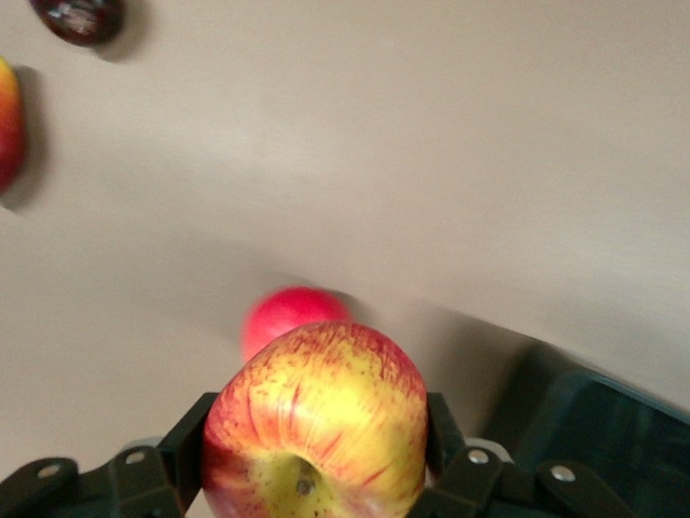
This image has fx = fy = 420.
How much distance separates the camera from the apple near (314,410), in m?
Estimated at 0.107 metres.

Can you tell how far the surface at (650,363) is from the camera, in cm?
Maybe 28.4 centimetres.

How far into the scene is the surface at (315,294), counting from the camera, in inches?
Maybe 10.9 inches.

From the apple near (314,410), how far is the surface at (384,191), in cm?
About 22.2 centimetres.

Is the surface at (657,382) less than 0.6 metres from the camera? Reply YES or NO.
YES

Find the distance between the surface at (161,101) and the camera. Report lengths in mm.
331 millimetres, roughly.

